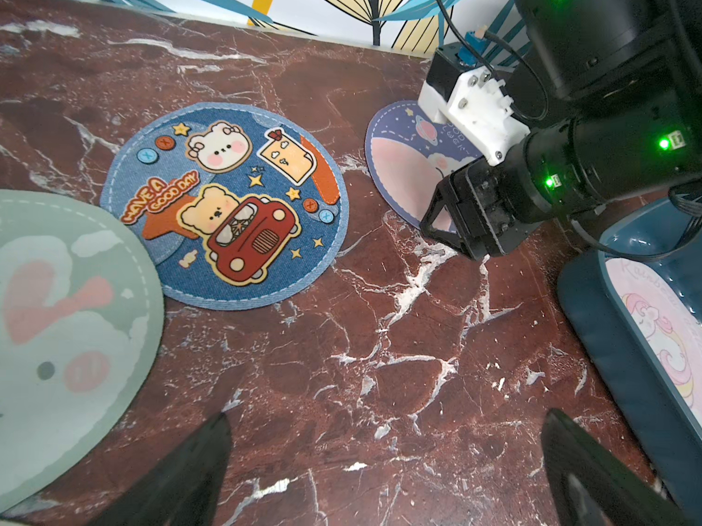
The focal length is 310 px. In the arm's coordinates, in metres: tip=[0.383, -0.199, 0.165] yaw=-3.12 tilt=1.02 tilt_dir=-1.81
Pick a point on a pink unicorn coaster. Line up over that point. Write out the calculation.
Pink unicorn coaster: pixel (665, 340)
Spot straight below the gripper: (303, 424)
Gap right in the picture ≈ 0.391 m
Gap up in the picture ≈ 0.079 m
Picture right, in the arm's axes = (cos(yaw), sin(yaw)) = (cos(-3.12), sin(-3.12)) = (-1.000, -0.022)
Picture up, in the arm's axes = (-sin(yaw), cos(yaw)) = (0.022, -1.000)
Move = gap right * picture right + gap up * picture up = 0.391 * (-1.000, -0.022) + 0.079 * (0.022, -1.000) = (-0.389, -0.088) m
New position = tip + move = (0.383, -0.199) + (-0.389, -0.088) = (-0.006, -0.287) m
Length of the move = sqrt((-0.389)^2 + (-0.088)^2) = 0.399 m
Lined up to begin with (within 0.02 m)? 0.399 >= 0.02, so no
